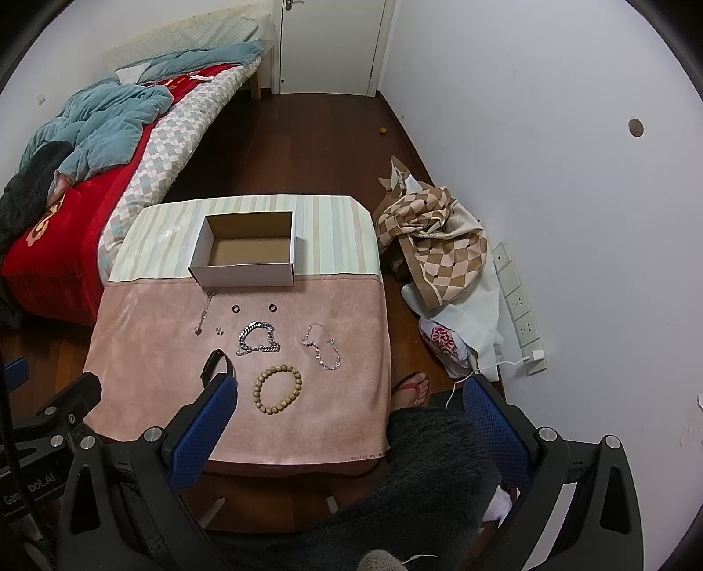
[request] In this image, which is closer: the surface at (x=454, y=316) or the surface at (x=226, y=279)?
[reply] The surface at (x=226, y=279).
[request] How far off is the surface at (x=334, y=462) from whoever took this picture? Round it.
[reply] 34 centimetres.
[request] Depth reading at the surface at (x=168, y=289)? Round it.
[reply] 43 centimetres.
